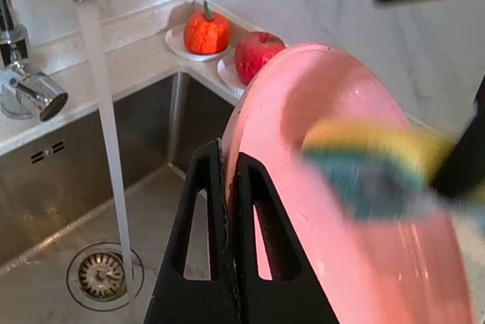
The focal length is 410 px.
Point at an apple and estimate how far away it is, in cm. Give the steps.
Pixel: (254, 53)
Edge pixels: (236, 69), (272, 34)
Size in pixels = sqrt((272 - 236)^2 + (69 - 34)^2) = 50 px
Real size ≈ 7.3 cm
Depth = focal length * real size / size in pixels = 410 * 7.3 / 50 = 59.9 cm
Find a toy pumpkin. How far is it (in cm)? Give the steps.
Pixel: (206, 32)
Edge pixels: (188, 54), (223, 16)
Size in pixels = sqrt((223 - 188)^2 + (54 - 16)^2) = 52 px
Real size ≈ 8.2 cm
Depth = focal length * real size / size in pixels = 410 * 8.2 / 52 = 64.7 cm
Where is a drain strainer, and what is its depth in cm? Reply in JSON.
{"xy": [102, 276], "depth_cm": 66.8}
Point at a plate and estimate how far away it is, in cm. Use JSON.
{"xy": [377, 309], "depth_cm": 21.8}
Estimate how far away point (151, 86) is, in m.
0.642
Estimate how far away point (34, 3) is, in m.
0.532
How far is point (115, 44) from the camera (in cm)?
66.2
